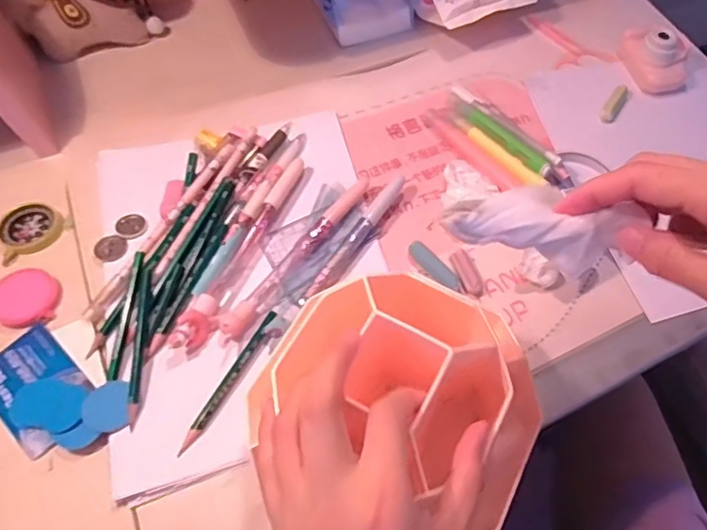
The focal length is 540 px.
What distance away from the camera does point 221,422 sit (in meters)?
0.406

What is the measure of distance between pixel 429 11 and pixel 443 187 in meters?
0.221

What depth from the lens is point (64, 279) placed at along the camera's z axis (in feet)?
1.568

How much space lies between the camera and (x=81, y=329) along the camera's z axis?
450 millimetres

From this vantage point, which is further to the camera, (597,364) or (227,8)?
(227,8)

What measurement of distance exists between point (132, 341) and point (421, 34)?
16.69 inches

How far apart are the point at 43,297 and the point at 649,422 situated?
0.591 m

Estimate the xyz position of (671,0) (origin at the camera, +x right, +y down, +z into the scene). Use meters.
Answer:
(0.909, -0.759, 1.378)

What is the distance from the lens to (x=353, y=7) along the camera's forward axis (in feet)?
1.819

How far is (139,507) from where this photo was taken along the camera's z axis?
390 millimetres

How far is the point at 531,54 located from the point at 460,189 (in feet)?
0.729

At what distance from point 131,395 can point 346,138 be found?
0.279m

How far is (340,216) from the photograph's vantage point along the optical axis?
47.0cm

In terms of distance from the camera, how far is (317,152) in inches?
20.32

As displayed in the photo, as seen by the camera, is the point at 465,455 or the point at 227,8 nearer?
the point at 465,455

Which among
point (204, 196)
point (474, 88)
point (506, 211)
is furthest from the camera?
point (474, 88)

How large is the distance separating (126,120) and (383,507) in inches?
18.82

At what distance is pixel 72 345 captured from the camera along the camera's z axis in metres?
0.445

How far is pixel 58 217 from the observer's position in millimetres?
507

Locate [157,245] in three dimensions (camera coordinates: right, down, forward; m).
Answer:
(-0.148, -0.017, 0.461)

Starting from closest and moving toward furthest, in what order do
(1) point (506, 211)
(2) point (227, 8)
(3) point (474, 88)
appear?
(1) point (506, 211) < (3) point (474, 88) < (2) point (227, 8)

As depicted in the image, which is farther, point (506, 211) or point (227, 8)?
point (227, 8)

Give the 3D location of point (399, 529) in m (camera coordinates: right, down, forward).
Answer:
(0.021, 0.108, 0.225)
